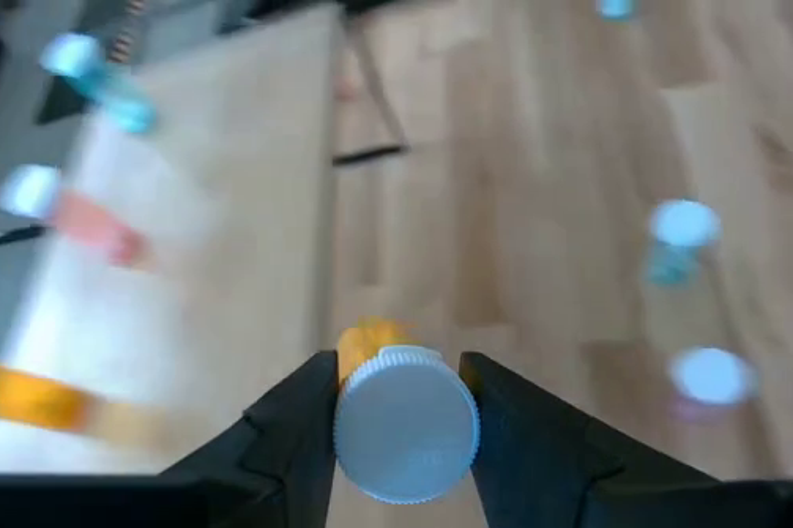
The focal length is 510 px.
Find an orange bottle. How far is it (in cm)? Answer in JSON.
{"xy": [402, 423], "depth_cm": 8.6}
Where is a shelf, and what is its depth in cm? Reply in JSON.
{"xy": [194, 300], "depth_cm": 25.7}
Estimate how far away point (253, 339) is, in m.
0.23
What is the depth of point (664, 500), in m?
0.05
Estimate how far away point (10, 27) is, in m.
2.92
